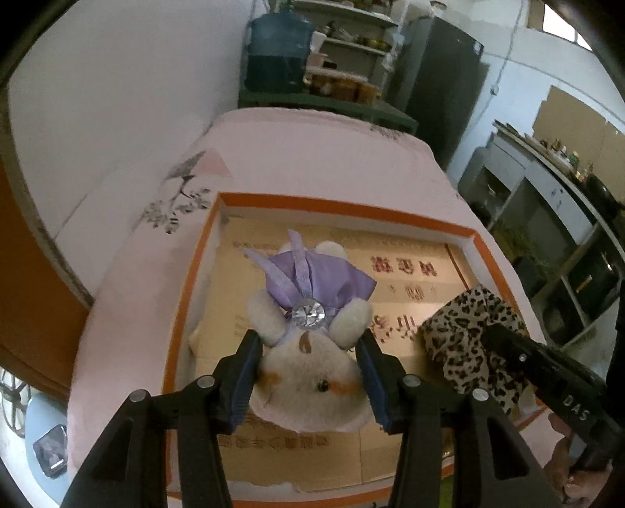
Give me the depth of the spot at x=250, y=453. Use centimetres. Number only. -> 10.8
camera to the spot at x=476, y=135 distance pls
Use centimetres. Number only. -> 157.6
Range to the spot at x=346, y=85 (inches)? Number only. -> 31.0
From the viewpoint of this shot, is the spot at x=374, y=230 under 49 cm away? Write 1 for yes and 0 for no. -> 1
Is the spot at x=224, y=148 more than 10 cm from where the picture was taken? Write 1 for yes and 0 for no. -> 1
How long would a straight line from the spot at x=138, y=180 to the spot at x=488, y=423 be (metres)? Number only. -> 0.346
